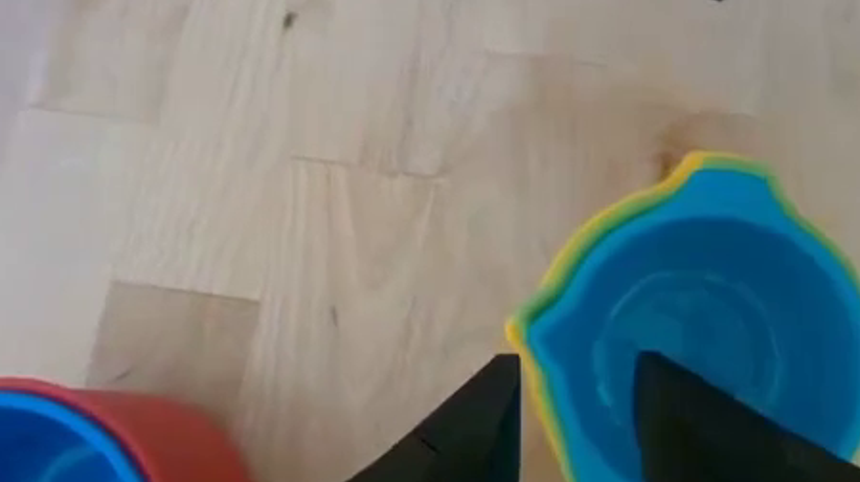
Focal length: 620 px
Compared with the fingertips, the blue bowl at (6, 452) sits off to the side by 13.8 cm left.
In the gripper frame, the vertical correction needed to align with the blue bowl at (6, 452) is 3.7 cm down.
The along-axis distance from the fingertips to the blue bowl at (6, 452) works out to 3.0 cm.
